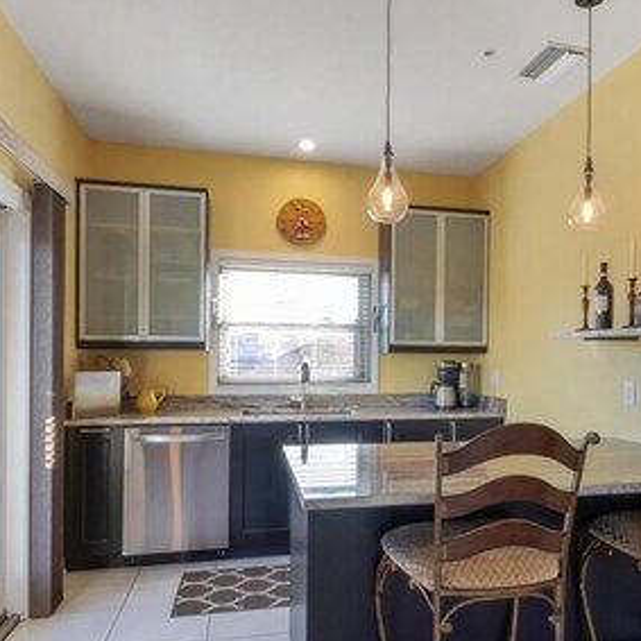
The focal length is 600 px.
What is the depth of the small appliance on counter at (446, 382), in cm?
449.6
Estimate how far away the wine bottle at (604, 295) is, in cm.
282.9
